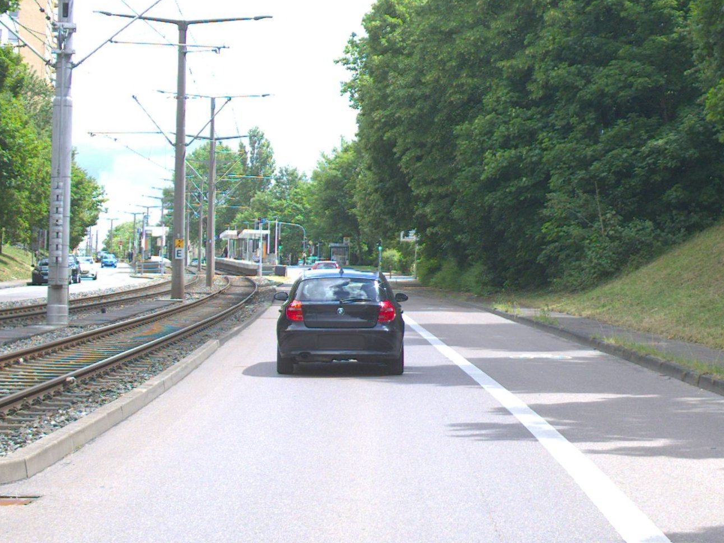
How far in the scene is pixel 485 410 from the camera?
65.5ft

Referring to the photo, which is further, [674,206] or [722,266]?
[674,206]

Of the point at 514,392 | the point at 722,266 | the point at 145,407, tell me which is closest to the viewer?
the point at 145,407

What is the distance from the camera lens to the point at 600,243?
60.4 meters

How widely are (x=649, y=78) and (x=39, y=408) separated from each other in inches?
1654

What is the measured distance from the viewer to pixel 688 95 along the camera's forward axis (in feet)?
200

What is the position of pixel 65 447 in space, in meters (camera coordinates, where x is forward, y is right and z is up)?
(14.39, -2.20, -1.30)

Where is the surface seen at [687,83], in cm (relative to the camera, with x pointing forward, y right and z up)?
(6006, 1017, 586)

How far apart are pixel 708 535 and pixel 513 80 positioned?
56136mm

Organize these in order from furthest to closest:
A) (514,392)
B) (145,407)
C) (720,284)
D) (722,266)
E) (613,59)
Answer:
(613,59)
(722,266)
(720,284)
(514,392)
(145,407)

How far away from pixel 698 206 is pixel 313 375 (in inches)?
1412

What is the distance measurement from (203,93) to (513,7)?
11.7 m

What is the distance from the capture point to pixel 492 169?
65.5m

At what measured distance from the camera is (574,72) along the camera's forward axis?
200 ft

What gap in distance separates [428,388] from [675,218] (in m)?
36.8

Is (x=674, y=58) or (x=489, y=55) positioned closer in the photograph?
(x=674, y=58)

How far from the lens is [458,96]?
69.5 metres

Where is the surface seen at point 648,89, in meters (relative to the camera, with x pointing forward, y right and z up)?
(59.36, 8.86, 5.59)

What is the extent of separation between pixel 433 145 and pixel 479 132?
5.57 meters

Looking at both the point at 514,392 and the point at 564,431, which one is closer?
the point at 564,431

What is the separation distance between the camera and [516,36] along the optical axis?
6623 centimetres

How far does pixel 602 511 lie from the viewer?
38.6 feet

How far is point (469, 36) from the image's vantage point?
68.5m
